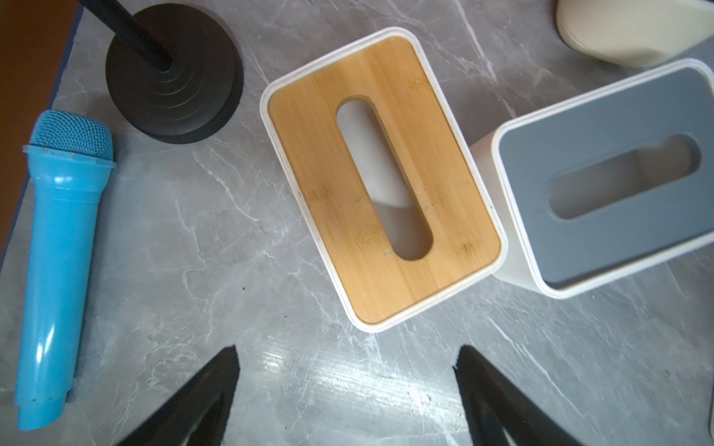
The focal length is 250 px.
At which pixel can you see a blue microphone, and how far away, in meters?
[62, 262], 0.196 meters

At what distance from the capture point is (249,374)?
225mm

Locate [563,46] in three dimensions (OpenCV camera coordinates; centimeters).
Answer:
(21.2, -16.0, 24.7)

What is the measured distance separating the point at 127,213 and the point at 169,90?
110 millimetres

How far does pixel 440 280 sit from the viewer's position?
17.5 cm

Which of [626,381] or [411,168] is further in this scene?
[626,381]

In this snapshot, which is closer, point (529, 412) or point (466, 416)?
point (529, 412)

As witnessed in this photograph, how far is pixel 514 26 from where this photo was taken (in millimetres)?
246

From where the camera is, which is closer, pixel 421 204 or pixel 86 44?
pixel 421 204

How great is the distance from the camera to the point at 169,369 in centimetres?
22.2

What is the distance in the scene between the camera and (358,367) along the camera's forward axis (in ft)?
0.750

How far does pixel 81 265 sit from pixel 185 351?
0.107m

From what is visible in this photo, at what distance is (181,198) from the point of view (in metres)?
0.228

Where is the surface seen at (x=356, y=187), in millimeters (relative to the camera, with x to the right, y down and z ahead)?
(5, -21, 177)

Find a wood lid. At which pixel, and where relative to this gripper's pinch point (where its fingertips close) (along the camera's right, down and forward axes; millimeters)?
(382, 177), offset (31, -87, 141)

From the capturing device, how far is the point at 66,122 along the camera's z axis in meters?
0.186

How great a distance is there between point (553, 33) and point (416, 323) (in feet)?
0.979

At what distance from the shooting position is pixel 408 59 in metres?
0.182

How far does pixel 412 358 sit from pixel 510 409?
6.94 inches
